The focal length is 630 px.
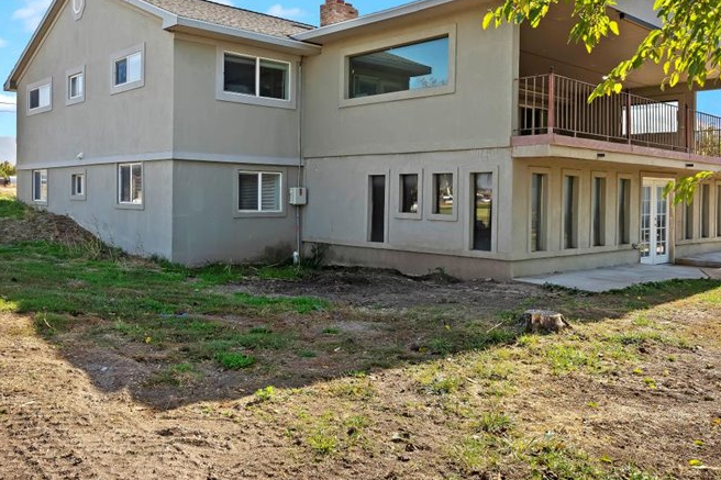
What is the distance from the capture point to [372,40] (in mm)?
13555

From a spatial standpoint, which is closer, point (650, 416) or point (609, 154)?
point (650, 416)

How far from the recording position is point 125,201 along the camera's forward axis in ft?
48.7

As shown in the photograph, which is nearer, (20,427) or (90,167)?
(20,427)

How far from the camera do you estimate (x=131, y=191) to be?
14.7 m

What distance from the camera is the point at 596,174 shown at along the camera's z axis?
14.1m

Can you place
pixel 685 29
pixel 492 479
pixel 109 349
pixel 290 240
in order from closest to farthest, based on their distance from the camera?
pixel 492 479
pixel 685 29
pixel 109 349
pixel 290 240

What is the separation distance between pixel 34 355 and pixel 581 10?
587 centimetres

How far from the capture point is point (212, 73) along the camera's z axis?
44.2ft

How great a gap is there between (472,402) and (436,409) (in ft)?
1.11

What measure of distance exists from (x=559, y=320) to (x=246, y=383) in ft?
13.2

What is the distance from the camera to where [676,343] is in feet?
24.3

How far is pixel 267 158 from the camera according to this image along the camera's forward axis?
47.7 feet

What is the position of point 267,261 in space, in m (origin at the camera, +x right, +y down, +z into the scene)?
(-2.19, 0.49, 14.62)

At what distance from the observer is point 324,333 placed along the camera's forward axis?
24.8 ft

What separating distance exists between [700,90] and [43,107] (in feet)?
62.8

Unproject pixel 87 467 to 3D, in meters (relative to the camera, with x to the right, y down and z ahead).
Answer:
(-1.67, 1.38, 3.81)

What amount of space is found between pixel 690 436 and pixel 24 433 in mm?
4591

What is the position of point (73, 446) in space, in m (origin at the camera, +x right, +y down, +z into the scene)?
(-1.90, 1.35, 4.11)

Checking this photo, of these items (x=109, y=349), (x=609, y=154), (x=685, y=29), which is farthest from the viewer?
(x=609, y=154)

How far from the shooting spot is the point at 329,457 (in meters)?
4.06

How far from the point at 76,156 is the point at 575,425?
15593 millimetres

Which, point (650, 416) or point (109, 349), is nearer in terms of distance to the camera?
point (650, 416)
